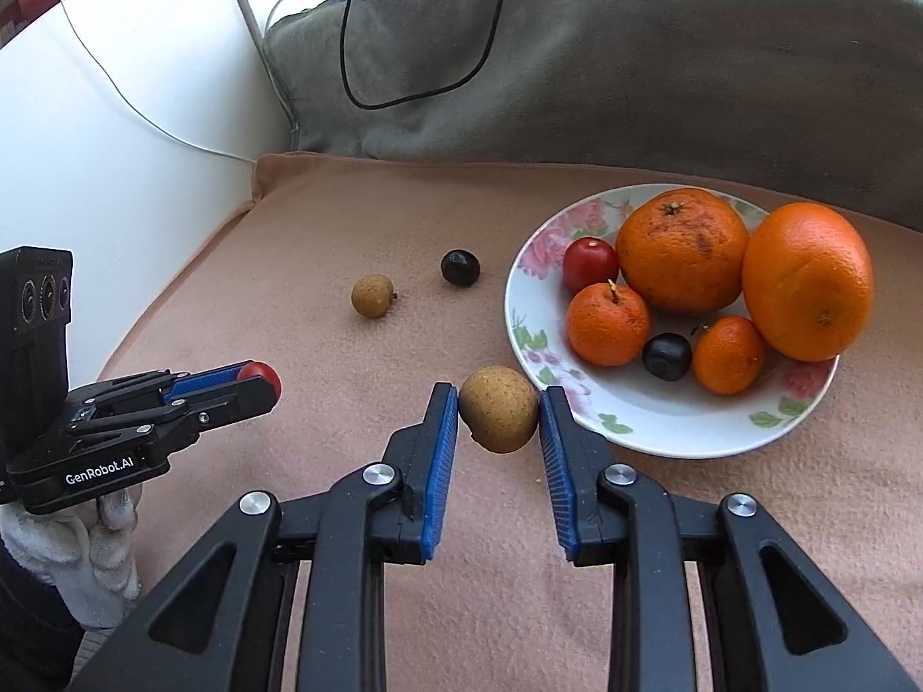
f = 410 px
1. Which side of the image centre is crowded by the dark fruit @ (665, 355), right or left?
right
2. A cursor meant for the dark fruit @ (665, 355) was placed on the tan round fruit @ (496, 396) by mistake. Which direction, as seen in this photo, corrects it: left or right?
right
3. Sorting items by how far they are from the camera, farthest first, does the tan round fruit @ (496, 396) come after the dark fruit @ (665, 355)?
yes
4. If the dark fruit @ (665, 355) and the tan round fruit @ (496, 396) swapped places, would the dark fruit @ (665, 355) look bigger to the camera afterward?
yes
